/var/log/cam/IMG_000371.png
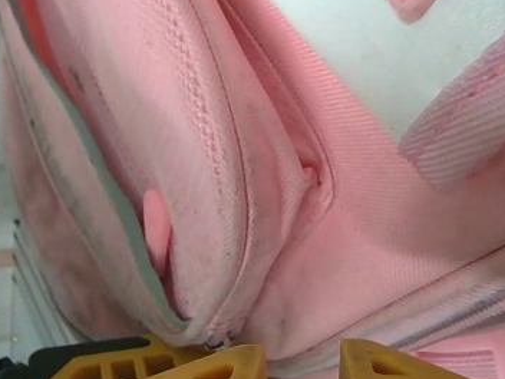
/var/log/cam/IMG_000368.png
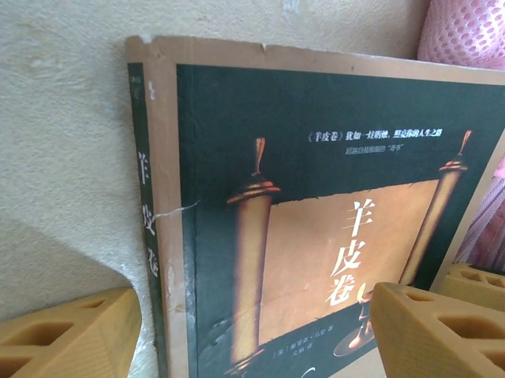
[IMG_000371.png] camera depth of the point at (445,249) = 0.11 meters
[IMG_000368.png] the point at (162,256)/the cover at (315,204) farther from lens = The cover at (315,204)
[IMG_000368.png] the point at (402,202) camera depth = 0.12 meters
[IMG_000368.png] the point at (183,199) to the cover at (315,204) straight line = 0.04 meters
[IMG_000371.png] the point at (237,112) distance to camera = 0.13 meters
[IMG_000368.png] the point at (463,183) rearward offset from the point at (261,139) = 0.05 meters
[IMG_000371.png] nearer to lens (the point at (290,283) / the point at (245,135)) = The point at (245,135)
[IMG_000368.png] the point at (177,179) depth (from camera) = 0.07 meters
